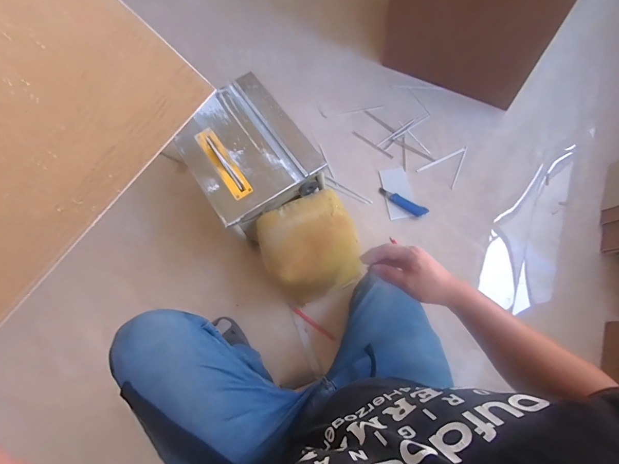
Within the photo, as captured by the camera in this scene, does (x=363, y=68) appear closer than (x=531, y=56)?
No

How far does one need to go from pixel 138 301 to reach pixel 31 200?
95.1cm

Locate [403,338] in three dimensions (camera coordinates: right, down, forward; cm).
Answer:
(19.1, 21.6, 66.1)

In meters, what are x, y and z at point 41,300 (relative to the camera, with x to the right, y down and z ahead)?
(-0.839, 0.213, 1.059)

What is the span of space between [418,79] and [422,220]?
59.8 centimetres

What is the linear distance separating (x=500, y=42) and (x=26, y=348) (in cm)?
168.4

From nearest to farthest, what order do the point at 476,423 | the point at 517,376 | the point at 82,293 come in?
1. the point at 476,423
2. the point at 517,376
3. the point at 82,293

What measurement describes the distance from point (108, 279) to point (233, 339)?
1.670 feet

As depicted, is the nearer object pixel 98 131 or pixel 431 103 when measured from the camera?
pixel 98 131

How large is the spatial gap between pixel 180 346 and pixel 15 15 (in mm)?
412

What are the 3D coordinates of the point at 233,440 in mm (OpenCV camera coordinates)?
(-107, 296, 473)

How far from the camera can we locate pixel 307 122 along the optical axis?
1.19 meters

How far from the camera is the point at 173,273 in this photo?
1128 millimetres

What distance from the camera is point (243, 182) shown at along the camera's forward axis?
33.00 inches

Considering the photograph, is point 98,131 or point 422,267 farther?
point 422,267

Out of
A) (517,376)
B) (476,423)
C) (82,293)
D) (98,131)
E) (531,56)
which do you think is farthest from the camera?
(82,293)

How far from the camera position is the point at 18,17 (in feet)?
0.61

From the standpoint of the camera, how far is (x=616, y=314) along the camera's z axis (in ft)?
3.15

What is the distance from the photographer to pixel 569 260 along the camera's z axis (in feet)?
3.38

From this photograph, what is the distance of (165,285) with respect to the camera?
1116 mm

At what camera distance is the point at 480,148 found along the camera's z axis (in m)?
1.18

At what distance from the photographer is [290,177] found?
0.83 metres

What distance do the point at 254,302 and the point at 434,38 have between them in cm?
109.6
